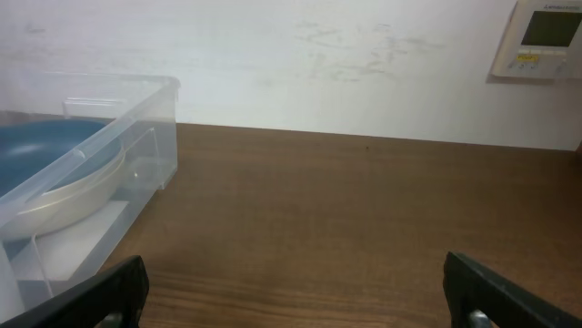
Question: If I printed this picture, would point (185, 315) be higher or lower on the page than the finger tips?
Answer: Lower.

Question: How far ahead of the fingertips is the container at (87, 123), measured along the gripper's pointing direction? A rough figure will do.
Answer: Approximately 325 millimeters.

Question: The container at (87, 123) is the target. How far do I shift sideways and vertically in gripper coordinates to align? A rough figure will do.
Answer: 286 millimeters to the left, then 50 millimeters down.

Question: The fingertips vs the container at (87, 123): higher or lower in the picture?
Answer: Lower.

